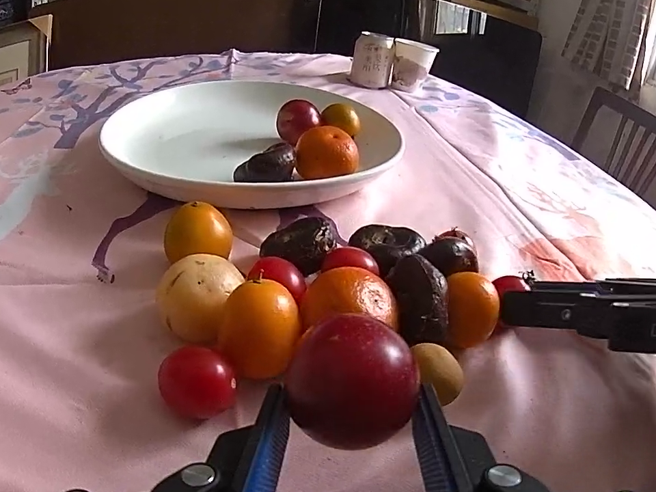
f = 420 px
The width of the dark red plum is 35mm.
Of the can and the round desk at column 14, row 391, the one sitting further away is the can.
For the dark red plum versus the white oval dish, the deeper object is the white oval dish.
As for the paper cup and the dark purple fruit, the farther away is the paper cup.
